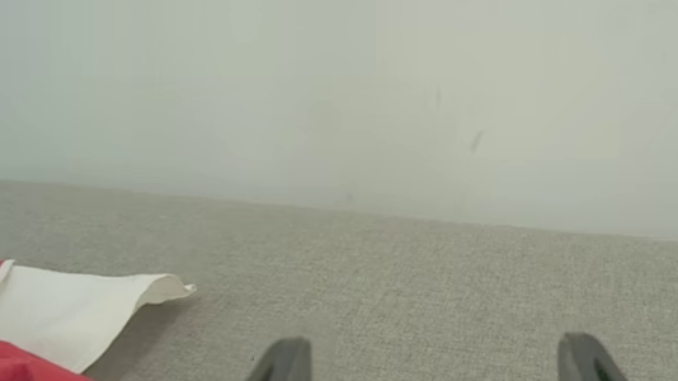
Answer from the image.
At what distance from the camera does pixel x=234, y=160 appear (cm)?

60.9

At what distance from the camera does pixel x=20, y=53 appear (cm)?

65.5

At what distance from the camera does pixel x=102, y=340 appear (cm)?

27.4

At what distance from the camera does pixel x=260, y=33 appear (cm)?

54.6

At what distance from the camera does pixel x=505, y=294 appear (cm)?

30.0

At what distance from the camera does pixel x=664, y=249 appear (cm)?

33.0

